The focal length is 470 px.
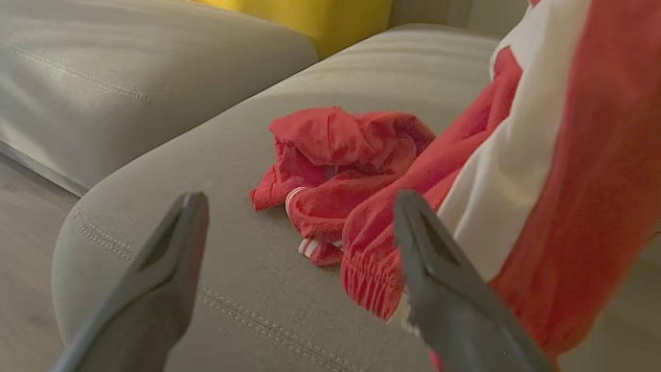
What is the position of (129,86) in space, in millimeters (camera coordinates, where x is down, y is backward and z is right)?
(-164, -757, -334)

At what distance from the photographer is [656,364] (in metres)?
0.83

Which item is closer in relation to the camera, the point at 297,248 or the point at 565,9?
the point at 565,9

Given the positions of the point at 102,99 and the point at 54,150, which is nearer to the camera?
the point at 102,99

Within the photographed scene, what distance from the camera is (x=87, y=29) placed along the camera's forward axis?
90.3cm

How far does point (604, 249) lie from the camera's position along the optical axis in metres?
0.15

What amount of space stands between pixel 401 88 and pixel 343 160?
380mm

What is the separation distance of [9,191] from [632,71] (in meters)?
1.19

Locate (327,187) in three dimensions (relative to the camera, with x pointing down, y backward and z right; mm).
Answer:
(1, -416, -4)

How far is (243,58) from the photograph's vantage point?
915 mm

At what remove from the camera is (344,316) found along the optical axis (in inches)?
15.41

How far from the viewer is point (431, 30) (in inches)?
44.08

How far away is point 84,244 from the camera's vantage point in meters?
0.47

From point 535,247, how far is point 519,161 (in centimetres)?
2.6

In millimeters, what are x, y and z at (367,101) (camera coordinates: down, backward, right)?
(-127, -696, 53)

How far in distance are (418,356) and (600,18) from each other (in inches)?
11.64

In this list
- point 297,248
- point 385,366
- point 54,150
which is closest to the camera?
point 385,366

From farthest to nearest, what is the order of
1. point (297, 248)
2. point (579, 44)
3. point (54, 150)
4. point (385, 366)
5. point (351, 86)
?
1. point (54, 150)
2. point (351, 86)
3. point (297, 248)
4. point (385, 366)
5. point (579, 44)

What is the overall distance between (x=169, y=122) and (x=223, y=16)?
41.4 cm

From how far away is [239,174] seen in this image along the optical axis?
0.52m

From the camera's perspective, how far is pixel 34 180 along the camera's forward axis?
1.05 metres

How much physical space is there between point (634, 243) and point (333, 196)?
0.28 metres

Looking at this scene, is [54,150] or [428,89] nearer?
[428,89]
